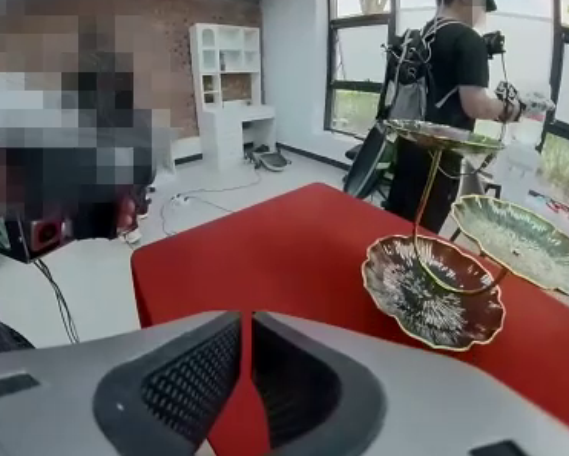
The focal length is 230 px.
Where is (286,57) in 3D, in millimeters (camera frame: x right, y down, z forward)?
(92, -2562, 2966)

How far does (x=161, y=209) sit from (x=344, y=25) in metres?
3.292

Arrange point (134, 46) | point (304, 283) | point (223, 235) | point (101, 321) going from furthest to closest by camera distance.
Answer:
point (134, 46) → point (101, 321) → point (223, 235) → point (304, 283)

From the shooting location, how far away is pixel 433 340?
11.13 inches

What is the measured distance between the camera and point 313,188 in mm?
742

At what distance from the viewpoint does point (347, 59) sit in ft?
8.839

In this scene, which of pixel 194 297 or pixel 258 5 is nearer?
pixel 194 297

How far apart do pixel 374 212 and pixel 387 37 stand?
113.90 inches

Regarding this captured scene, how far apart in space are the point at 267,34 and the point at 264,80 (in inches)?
30.28

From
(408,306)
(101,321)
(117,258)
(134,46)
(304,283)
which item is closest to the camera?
(408,306)

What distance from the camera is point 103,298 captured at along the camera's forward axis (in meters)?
1.251

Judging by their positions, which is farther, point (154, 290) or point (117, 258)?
point (117, 258)

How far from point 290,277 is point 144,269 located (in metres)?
0.291

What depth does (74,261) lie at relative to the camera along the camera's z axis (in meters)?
1.439

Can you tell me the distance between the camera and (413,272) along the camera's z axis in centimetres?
41.0

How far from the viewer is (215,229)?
21.33 inches

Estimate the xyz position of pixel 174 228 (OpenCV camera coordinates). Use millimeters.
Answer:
(-962, 16, 1887)

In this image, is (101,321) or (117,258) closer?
(101,321)

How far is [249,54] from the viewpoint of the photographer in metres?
2.893

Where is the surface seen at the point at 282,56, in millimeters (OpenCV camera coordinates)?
(46, -2608, 2979)

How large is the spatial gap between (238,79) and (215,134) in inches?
47.69

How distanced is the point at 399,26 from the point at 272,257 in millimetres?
3101

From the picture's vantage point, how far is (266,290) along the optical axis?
0.405 meters
